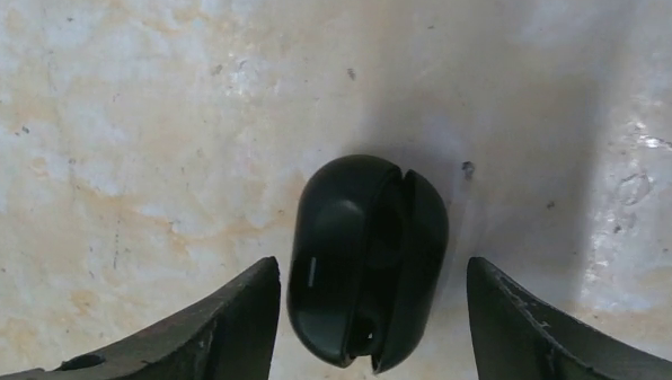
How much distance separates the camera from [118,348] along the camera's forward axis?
84mm

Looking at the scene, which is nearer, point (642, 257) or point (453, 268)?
point (642, 257)

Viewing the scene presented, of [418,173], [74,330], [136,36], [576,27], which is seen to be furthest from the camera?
[74,330]

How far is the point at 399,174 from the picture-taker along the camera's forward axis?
135mm

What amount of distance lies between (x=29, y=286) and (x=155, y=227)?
0.079 m

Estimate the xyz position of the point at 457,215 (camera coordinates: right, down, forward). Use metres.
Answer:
(0.037, 0.008, 0.145)

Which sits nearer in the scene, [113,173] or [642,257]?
[642,257]

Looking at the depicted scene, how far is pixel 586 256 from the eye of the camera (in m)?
0.135

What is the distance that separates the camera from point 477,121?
5.35 inches

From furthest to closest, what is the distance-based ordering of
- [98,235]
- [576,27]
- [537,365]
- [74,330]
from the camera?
[74,330] > [98,235] > [576,27] > [537,365]

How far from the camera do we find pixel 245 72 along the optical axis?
0.157 meters

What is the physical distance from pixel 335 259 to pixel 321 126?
0.045m

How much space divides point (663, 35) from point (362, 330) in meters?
0.109

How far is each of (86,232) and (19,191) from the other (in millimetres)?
33

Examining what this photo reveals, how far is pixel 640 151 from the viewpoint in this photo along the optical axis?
12.2 centimetres

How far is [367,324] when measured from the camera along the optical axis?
0.439 feet

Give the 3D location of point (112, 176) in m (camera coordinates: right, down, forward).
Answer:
(-0.082, -0.005, 0.189)

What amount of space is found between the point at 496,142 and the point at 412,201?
0.100 ft

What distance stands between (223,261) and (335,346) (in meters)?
0.065

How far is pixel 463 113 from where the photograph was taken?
137 millimetres

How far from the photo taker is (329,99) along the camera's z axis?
0.150m

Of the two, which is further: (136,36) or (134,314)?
(134,314)

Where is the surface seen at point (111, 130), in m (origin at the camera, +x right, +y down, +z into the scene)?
(-0.079, -0.021, 0.183)
